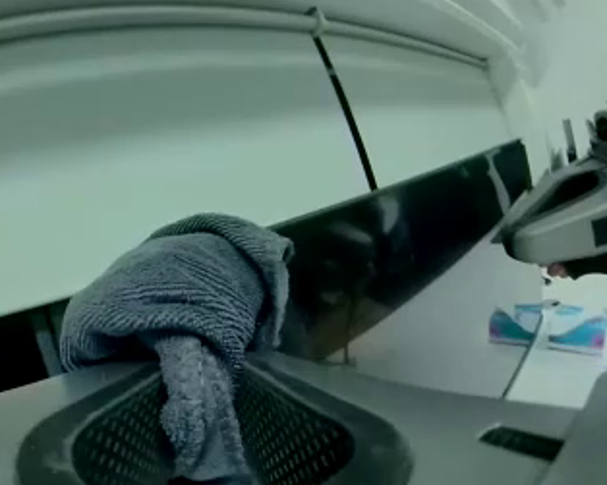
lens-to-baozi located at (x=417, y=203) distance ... Not in the image.
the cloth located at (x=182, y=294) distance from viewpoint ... 84 mm.
